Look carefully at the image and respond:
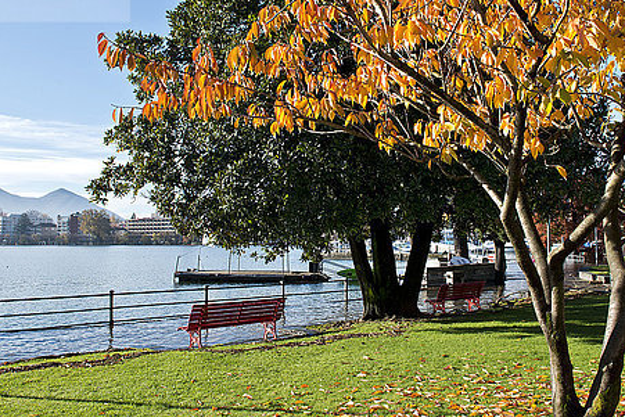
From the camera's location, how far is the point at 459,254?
35717 millimetres

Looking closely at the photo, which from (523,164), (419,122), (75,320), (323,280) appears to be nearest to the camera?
(523,164)

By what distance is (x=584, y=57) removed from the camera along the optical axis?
11.1ft

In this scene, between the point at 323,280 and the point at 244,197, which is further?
the point at 323,280

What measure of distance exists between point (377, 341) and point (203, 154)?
5972 millimetres

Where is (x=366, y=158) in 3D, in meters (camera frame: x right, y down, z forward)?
(1.17, -1.08, 12.57)

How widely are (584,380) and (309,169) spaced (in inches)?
267

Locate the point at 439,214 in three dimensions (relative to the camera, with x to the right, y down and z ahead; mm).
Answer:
(3388, 145, 15386)

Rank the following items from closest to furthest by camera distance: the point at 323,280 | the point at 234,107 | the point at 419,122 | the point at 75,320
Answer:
1. the point at 419,122
2. the point at 234,107
3. the point at 75,320
4. the point at 323,280

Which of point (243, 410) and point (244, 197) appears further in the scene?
point (244, 197)

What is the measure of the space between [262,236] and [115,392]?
6233mm

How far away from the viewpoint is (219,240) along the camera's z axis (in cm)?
1397

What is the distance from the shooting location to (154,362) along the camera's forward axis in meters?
9.77

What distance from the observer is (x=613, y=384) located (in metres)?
4.25

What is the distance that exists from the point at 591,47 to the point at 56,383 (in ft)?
26.3

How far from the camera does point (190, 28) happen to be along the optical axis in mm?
13979

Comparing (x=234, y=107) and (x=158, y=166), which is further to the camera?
(x=158, y=166)

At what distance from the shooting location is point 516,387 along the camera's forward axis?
276 inches

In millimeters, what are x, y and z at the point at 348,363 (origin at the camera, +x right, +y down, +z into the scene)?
(558, 2383, 9012)

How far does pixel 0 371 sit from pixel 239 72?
7504 mm

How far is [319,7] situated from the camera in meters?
4.35

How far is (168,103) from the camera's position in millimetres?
4743

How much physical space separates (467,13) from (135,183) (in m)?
11.2
